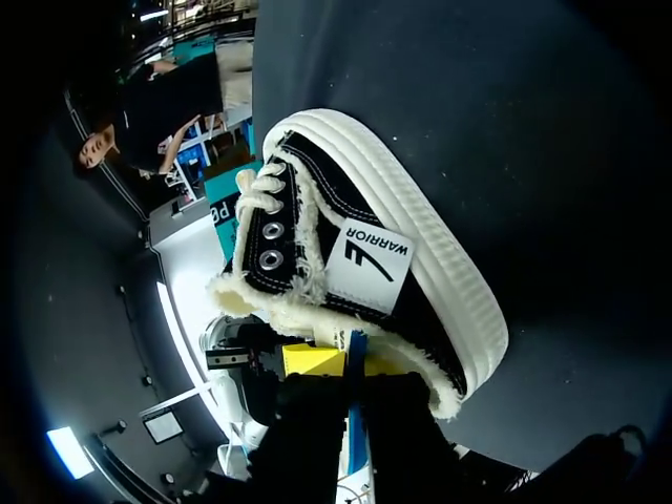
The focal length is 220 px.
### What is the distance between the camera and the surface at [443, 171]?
Estimated at 9.6 cm.

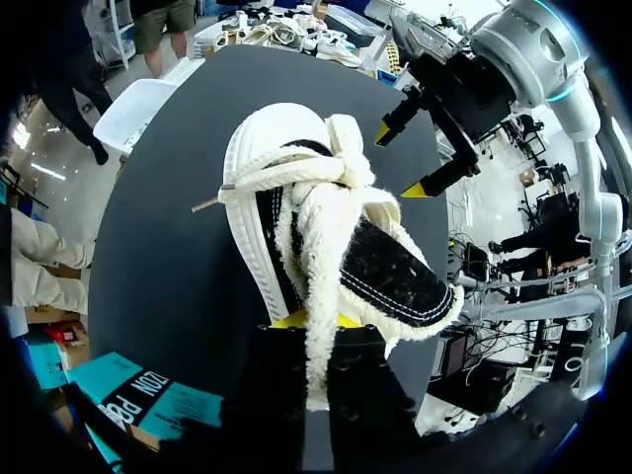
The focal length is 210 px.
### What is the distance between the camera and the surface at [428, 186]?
Estimated at 20.2 cm.

